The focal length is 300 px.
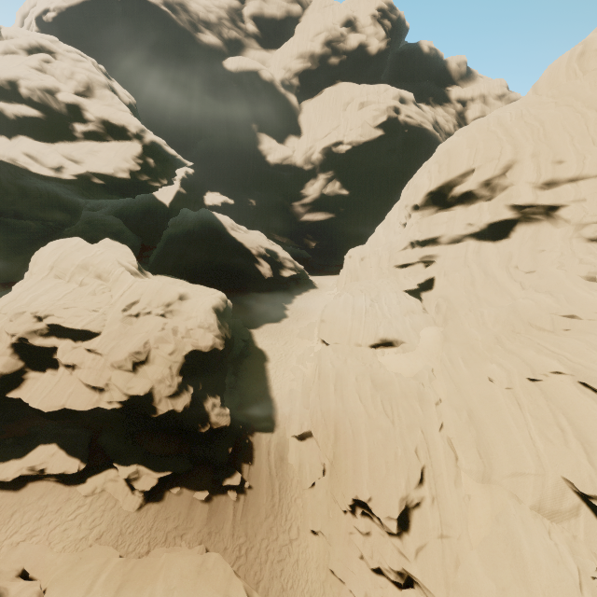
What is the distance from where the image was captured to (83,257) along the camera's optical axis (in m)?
21.4

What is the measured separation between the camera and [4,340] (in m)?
15.9

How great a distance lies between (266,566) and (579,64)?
157 ft

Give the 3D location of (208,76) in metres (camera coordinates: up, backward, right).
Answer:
(53.52, -71.81, -21.66)

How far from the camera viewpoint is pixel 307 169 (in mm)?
69812

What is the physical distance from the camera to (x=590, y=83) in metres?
26.1

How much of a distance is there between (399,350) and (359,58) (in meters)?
84.4

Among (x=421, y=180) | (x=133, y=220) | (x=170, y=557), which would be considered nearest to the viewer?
(x=170, y=557)

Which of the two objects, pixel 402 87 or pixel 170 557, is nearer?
pixel 170 557

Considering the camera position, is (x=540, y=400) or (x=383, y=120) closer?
(x=540, y=400)

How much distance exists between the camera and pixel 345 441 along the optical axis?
17000mm

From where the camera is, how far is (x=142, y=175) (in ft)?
100

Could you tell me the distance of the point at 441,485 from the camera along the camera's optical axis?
48.5 feet

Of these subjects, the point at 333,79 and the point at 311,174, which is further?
the point at 333,79

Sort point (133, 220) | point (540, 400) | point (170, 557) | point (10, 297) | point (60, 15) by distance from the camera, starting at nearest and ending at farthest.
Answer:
point (170, 557), point (540, 400), point (10, 297), point (133, 220), point (60, 15)

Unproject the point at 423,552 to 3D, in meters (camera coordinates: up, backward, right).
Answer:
(-11.44, -13.43, 5.60)

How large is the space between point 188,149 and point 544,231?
237ft

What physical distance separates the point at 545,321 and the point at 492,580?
14.9 meters

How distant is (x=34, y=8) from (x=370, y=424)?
106m

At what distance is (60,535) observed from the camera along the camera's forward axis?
1262cm

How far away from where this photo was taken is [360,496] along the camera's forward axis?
14.5m

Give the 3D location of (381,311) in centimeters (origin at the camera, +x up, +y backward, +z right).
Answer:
(-113, -2681, 742)

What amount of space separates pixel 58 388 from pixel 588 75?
156 feet
